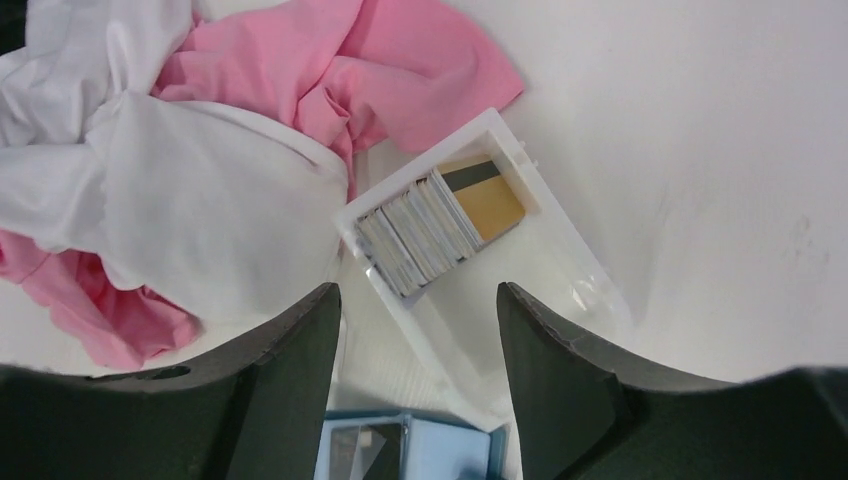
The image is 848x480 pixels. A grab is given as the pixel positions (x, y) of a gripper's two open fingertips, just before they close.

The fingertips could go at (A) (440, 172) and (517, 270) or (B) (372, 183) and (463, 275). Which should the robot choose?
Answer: B

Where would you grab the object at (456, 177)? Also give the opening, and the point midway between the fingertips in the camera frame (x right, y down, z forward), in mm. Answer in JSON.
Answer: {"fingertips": [[399, 162], [480, 266]], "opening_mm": 88, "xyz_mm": [12, -18, 287]}

